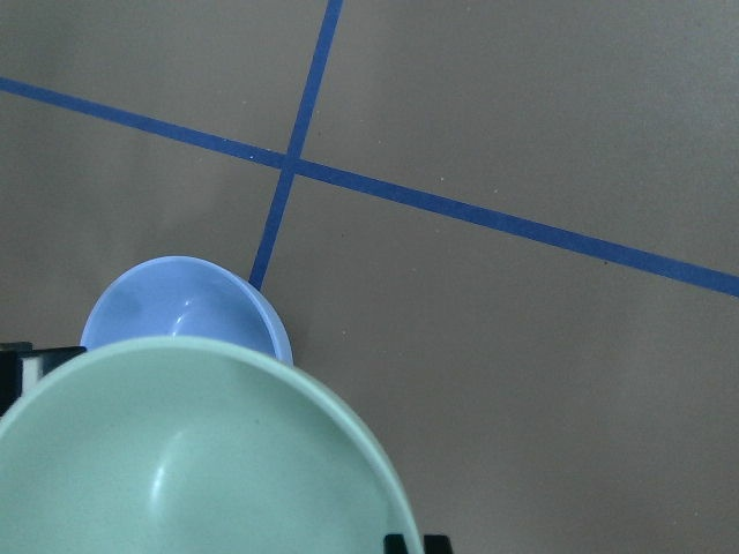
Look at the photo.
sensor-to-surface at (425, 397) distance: 31.6 centimetres
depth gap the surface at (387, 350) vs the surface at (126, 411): 13.9 centimetres
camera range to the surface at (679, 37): 28.2 centimetres
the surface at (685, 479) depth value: 27.8 centimetres
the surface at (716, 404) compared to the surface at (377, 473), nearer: The surface at (377, 473)
